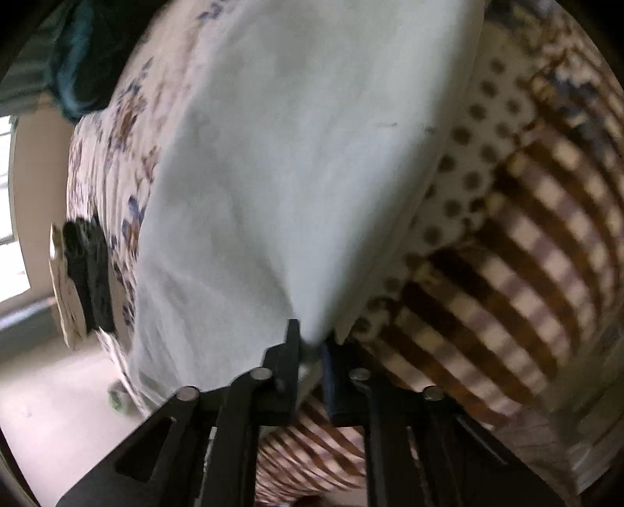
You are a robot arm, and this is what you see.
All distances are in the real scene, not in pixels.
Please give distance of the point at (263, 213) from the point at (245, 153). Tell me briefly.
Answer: Looks like 47 millimetres.
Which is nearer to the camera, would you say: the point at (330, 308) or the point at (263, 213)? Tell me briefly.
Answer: That's the point at (330, 308).
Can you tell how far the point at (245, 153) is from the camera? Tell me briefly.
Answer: 143 millimetres.
